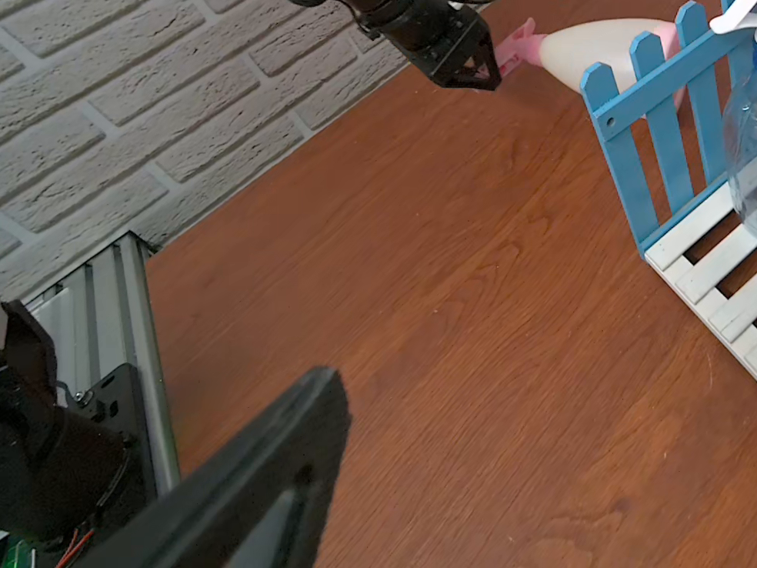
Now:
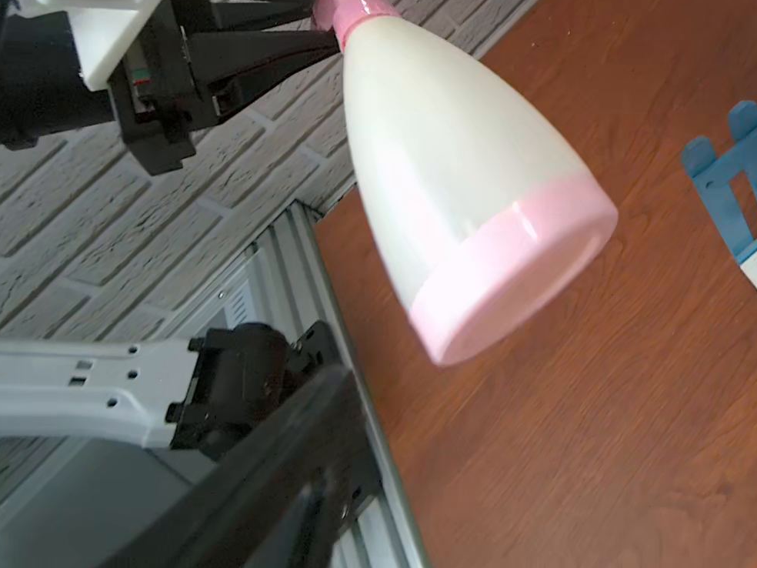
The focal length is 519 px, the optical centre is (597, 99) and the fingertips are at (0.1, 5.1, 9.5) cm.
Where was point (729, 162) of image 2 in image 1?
[631, 101]
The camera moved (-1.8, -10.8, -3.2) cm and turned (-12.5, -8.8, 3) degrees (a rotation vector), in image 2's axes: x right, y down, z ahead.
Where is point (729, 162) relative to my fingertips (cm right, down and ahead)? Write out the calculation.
Match in image 1: (631, 101)
Lens distortion: small
Without the rotation = (631, 101) rotated by (12.5, 8.8, -3) degrees = (712, -19)
Shift in y = -19 - 162 = -181 px
Pixels from centre = -19 - 99 = -118 px
Depth = (focal length × move down - pixels from centre × move ahead) / shift = (519 × (-10.8) - (-118) × (-3.2)) / (-181) = (-5605.2 - 377.6) / (-181) = -5982.8 / (-181) = 33.1 cm
Right of the camera ≈ 8.5 cm
Down from the camera ≈ 3.7 cm
Offset = (right, down, depth) - fingertips = (8.5, 3.7, 33.1) - (0.1, 5.1, 9.5) = (8.4, -1.4, 23.6) cm
Between the fingers? no
